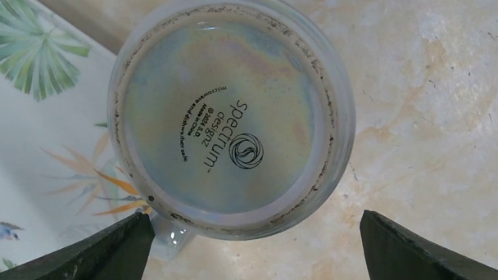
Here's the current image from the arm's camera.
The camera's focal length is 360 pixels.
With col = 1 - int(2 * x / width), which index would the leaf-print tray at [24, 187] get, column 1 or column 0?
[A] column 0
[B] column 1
[B] column 1
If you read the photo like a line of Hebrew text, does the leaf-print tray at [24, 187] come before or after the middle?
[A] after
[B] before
[A] after
